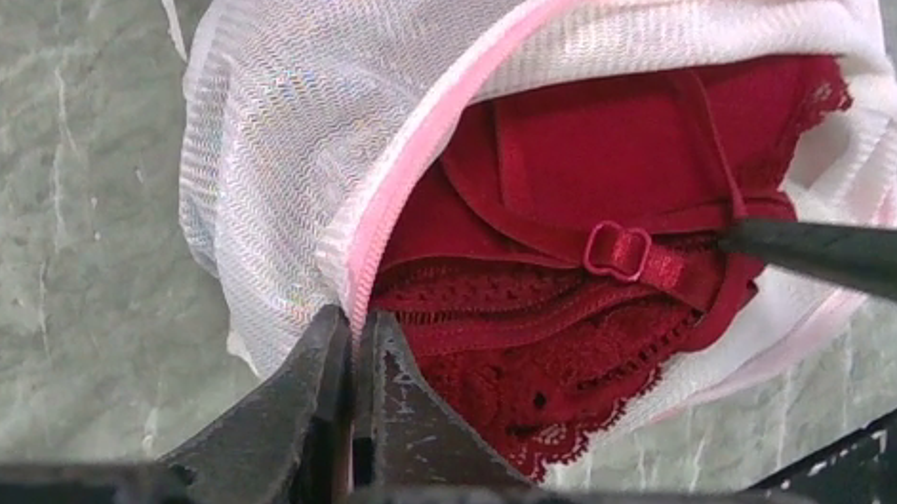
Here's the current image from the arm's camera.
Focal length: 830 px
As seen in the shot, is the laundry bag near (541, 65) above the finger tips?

Yes.

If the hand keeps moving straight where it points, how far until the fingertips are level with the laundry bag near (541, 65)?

4.2cm.

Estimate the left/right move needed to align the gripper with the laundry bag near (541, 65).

3.3cm right.

